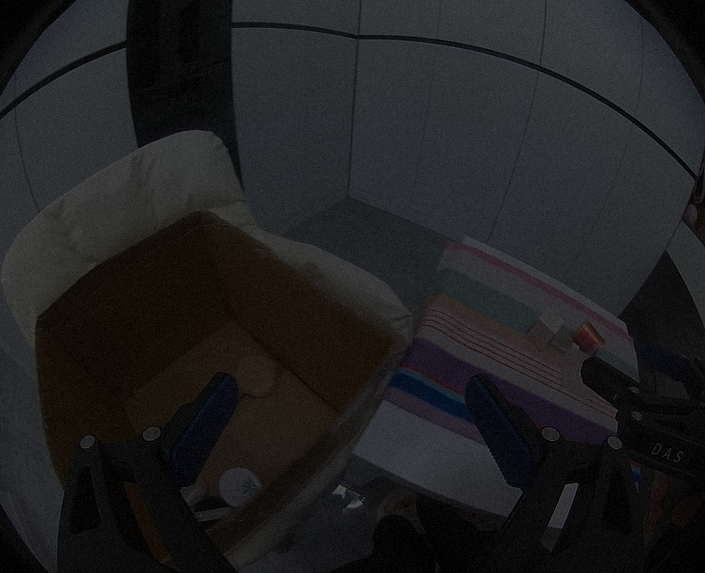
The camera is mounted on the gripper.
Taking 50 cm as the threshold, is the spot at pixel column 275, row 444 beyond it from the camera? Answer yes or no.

No

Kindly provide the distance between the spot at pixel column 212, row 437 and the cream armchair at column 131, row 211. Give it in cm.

Approx. 46.3 cm

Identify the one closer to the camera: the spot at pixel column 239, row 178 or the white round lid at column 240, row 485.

The white round lid at column 240, row 485

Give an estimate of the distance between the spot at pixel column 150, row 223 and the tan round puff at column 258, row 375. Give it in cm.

Approx. 33.6 cm

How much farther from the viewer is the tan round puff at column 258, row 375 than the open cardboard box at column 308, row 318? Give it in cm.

Approx. 10.5 cm

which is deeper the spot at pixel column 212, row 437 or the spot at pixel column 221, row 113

The spot at pixel column 221, row 113

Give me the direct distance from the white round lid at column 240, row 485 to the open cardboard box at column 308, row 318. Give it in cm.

Approx. 22.8 cm

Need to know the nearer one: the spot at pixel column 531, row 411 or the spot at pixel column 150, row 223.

The spot at pixel column 531, row 411

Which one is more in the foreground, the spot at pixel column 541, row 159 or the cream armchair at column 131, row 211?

The cream armchair at column 131, row 211

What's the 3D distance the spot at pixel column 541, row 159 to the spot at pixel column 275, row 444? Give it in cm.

Approx. 134.4 cm

